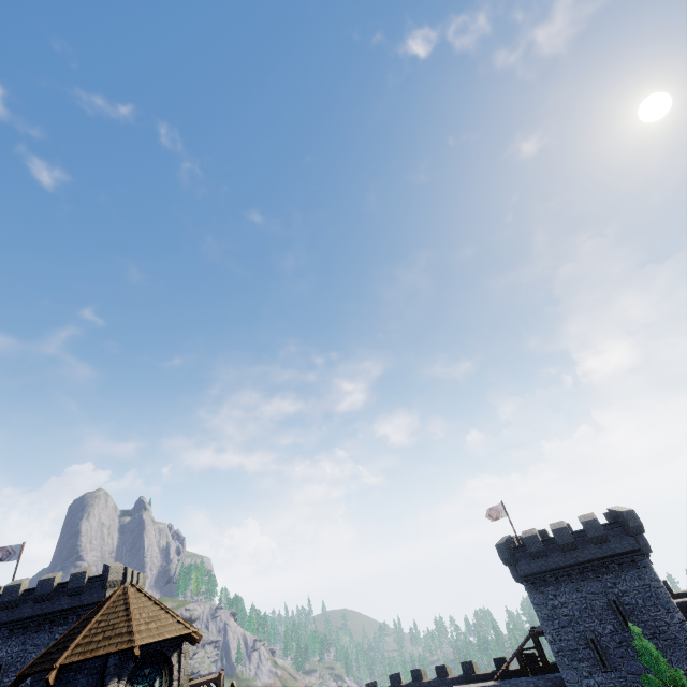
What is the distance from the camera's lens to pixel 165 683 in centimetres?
1362

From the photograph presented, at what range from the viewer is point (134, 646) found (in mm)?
12656

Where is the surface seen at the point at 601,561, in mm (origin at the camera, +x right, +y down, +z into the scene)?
(21455, 18154, 28547)

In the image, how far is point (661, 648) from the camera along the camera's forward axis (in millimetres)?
25312

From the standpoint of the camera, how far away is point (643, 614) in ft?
86.8

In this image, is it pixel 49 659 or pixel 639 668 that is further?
pixel 639 668

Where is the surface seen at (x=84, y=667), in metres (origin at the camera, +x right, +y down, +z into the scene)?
(-9.25, 11.55, 12.26)

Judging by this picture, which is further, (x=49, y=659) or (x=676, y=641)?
(x=676, y=641)

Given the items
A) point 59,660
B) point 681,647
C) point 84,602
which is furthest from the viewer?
point 84,602

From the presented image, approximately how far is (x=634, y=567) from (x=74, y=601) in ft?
160

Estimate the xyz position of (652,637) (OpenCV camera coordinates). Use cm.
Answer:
(2316, 2203, 2578)

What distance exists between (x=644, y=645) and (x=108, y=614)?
29.5m

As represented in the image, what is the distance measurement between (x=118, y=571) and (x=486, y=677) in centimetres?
3841

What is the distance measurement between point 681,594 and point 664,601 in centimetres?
669

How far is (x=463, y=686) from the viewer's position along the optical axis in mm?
33000

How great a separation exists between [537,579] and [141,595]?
105 ft

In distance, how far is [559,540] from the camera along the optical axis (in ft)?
98.6

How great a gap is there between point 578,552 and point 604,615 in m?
4.41

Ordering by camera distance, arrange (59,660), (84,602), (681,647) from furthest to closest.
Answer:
(84,602), (681,647), (59,660)

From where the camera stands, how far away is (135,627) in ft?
44.1

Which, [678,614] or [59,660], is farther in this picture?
[678,614]

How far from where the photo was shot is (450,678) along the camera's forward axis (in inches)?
1431

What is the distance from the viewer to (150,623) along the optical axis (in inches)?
555
